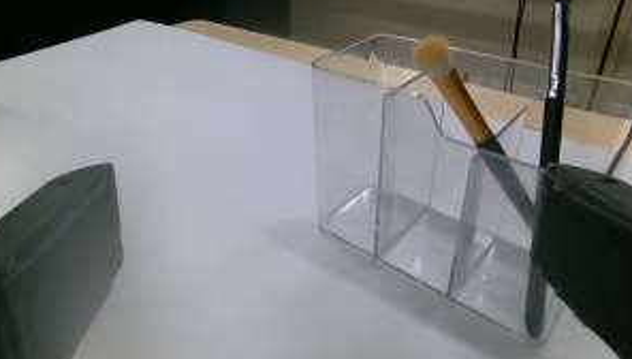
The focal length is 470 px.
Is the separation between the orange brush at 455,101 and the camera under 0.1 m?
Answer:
no
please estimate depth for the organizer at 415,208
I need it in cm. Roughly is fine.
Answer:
21
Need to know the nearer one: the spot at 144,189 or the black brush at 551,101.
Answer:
black brush at 551,101
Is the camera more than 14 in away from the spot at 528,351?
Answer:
no
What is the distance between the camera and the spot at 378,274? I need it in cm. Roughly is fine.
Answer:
24
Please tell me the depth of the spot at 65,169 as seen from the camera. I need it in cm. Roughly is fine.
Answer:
33
